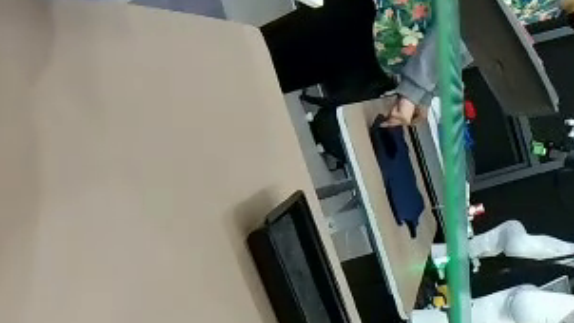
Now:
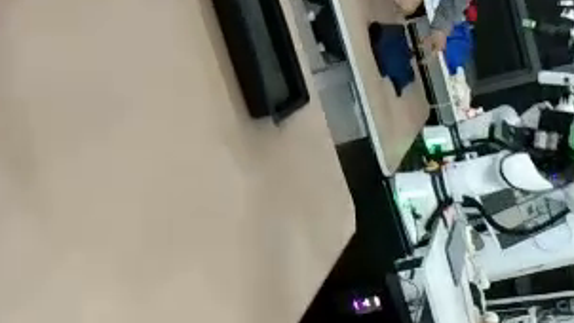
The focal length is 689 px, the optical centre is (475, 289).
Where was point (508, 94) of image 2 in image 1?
[509, 195]
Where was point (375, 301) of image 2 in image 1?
out of view
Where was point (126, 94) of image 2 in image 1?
out of view
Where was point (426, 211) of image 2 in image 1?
out of view
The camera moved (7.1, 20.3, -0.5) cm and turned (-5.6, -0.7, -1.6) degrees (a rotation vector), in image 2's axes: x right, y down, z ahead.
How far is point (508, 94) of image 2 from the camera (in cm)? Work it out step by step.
In image 1: (509, 195)
Lens distortion: too large to triangulate
Depth ≈ 453.2 cm
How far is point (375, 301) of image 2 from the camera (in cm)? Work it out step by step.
In image 1: out of view, so can't triangulate
Depth ≈ 259.5 cm
